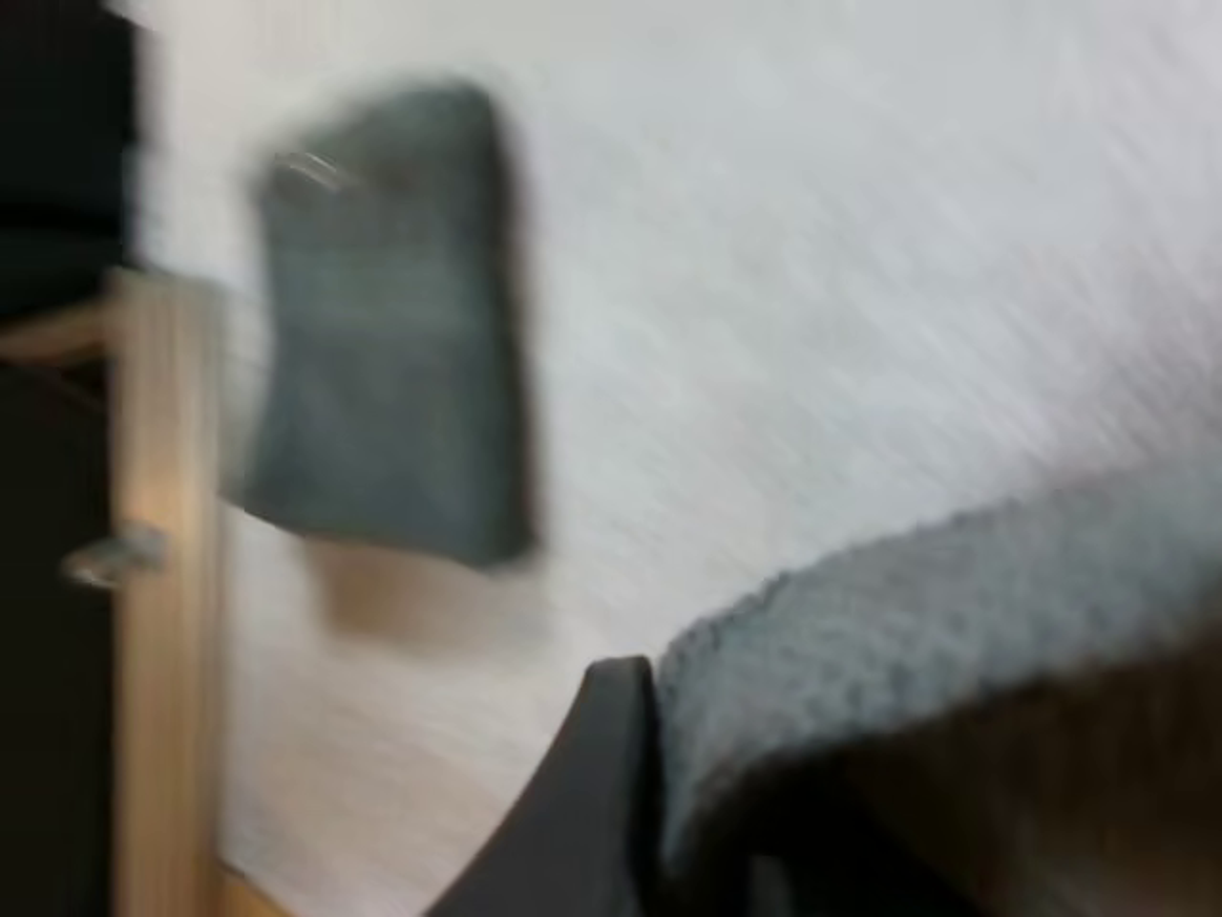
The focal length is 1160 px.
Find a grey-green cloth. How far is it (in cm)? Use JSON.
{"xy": [388, 440], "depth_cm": 37.8}
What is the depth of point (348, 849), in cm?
45.9
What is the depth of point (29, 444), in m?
1.084
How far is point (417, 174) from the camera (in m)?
0.348
